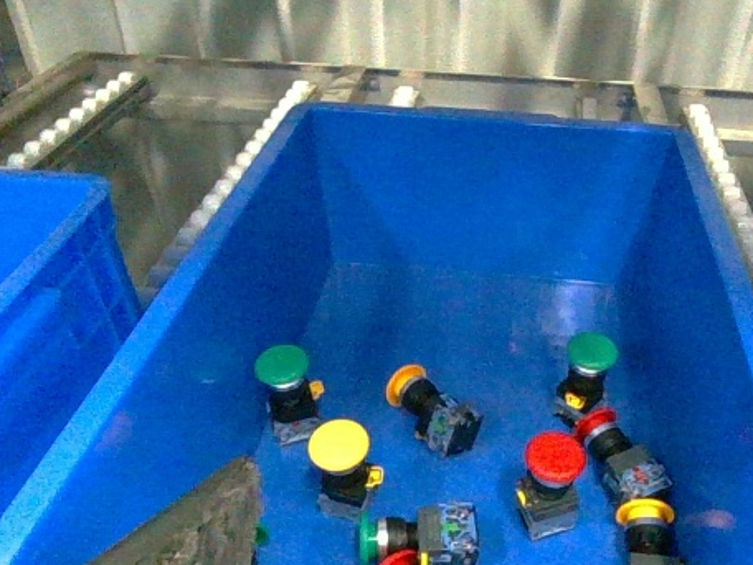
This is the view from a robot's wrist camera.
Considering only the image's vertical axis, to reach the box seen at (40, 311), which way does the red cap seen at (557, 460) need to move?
up
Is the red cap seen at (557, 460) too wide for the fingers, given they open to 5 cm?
no
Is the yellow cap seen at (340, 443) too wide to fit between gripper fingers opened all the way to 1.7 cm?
yes
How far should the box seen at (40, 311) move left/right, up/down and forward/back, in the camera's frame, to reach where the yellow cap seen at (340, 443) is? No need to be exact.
right: 18 cm, down: 9 cm, forward: 3 cm
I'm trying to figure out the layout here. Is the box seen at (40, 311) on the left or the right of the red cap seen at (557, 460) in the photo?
left
